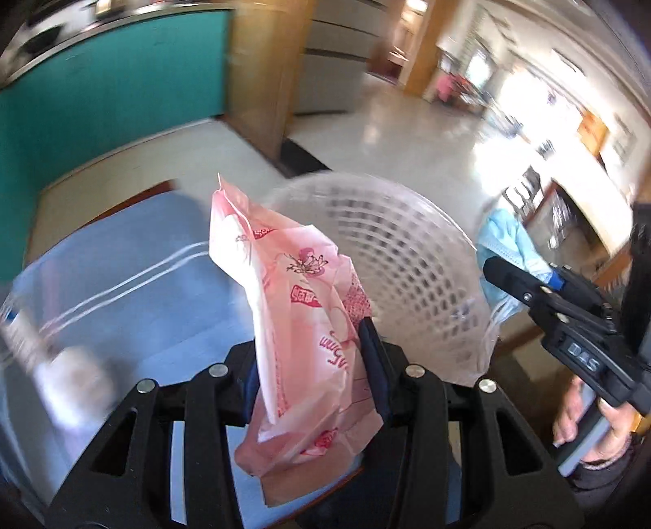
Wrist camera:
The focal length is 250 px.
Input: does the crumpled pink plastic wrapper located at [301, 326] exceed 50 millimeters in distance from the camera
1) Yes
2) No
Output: 1)
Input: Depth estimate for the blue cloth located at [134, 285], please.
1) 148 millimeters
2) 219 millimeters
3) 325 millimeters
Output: 2)
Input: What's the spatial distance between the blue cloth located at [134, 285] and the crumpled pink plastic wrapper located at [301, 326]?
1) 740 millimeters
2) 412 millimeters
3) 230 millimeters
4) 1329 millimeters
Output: 3)
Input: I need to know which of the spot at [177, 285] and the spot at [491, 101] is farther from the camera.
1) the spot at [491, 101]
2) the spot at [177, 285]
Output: 1)
